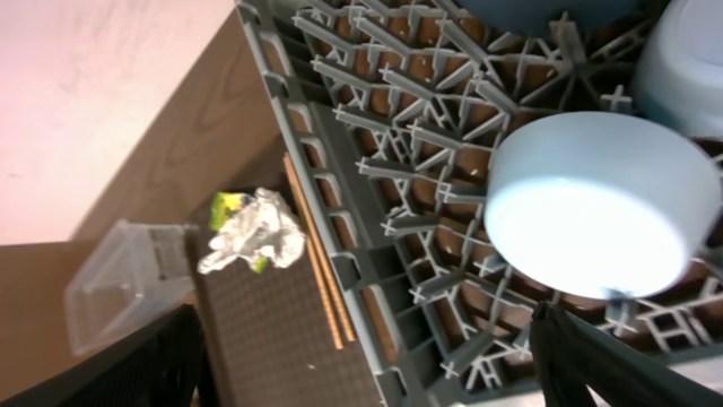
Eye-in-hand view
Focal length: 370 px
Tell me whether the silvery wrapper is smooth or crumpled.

The silvery wrapper is crumpled.

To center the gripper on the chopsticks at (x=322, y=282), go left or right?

Left.

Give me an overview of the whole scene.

A grey plastic dish rack with rows of prongs fills much of the view, holding pale rounded dishes and a darker blue one. Beside it on a dark surface lie a pair of thin sticks, a crumpled wrapper and a clear container. Dark gripper fingers show at the bottom edge.

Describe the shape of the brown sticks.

They are long, thin and straight.

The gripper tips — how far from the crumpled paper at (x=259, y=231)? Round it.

Roughly 15 in.

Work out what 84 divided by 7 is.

84 divided by 7 is 12.

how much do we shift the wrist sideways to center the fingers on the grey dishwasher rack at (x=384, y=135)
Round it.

Right: 1 in.

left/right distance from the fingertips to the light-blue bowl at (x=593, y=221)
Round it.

Right: 5 in.

